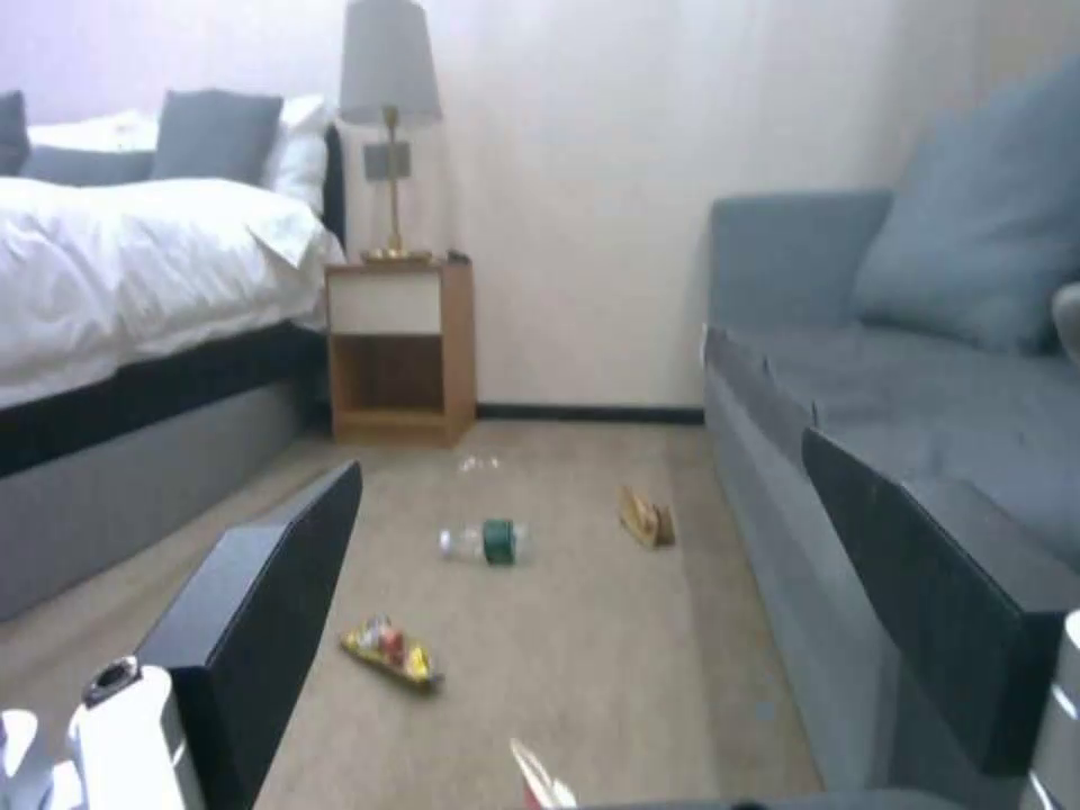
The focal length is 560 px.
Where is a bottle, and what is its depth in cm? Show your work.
Position in the image: (496, 541)
Edges: (439, 542), (527, 542)
Size in the image = 527 − 439 = 88 px
Actual size ≈ 17.3 cm
Distance = focal length × actual size ÷ size in the image = 560 × 17.3 ÷ 88 = 110.1 cm
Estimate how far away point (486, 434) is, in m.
1.892
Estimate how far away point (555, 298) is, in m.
1.966
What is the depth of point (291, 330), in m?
1.713
